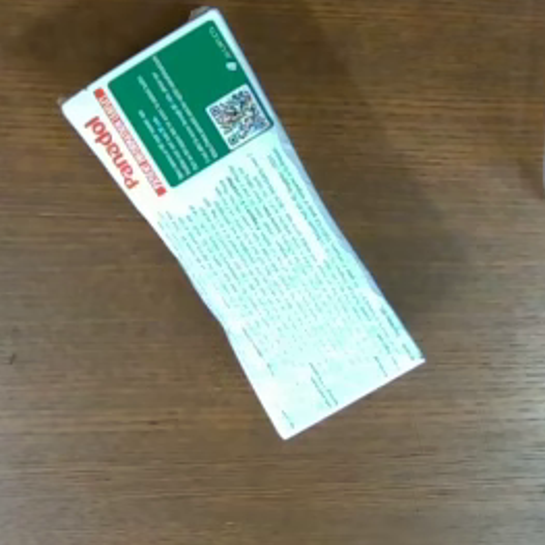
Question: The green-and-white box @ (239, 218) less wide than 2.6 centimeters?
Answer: Nope.

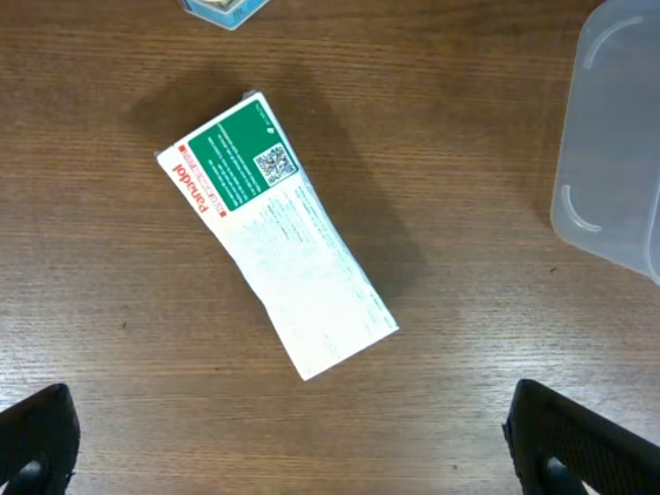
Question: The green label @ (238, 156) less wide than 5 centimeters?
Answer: Yep.

